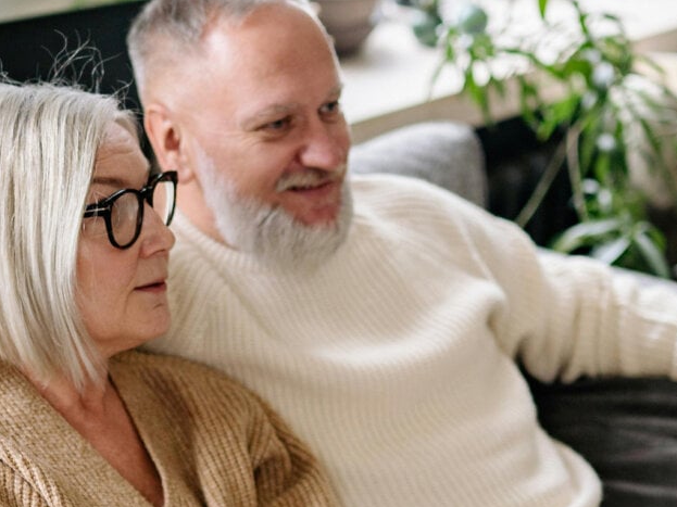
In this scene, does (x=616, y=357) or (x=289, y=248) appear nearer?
(x=289, y=248)

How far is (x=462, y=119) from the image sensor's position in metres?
2.29

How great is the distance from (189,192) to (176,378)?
0.94ft

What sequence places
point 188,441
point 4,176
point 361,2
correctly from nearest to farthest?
point 4,176 → point 188,441 → point 361,2

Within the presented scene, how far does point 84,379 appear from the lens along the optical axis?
1.07 metres

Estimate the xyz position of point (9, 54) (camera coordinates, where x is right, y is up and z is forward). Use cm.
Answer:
(-45, 27, 144)

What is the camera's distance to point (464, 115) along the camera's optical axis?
89.9 inches

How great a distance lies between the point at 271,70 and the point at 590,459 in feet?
2.52

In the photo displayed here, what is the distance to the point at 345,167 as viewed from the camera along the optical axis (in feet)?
4.47

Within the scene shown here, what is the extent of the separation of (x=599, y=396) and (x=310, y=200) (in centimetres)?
61

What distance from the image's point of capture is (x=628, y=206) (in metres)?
2.19

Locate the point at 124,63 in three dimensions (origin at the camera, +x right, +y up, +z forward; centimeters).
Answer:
(-32, 28, 156)

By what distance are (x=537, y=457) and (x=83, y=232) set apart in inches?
29.9

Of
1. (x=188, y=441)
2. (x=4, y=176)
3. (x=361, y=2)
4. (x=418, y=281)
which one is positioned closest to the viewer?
(x=4, y=176)

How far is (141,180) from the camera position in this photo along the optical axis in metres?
1.10

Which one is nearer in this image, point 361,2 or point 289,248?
point 289,248

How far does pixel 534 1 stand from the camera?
3037mm

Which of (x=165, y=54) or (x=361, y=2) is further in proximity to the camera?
(x=361, y=2)

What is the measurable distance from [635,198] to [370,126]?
0.64 meters

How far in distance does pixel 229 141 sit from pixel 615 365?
75 centimetres

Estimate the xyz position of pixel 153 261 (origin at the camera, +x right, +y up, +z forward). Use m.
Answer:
(-0.19, -0.01, 1.10)

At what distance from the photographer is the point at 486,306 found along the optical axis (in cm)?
149

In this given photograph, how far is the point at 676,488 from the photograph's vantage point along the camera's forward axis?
4.89ft
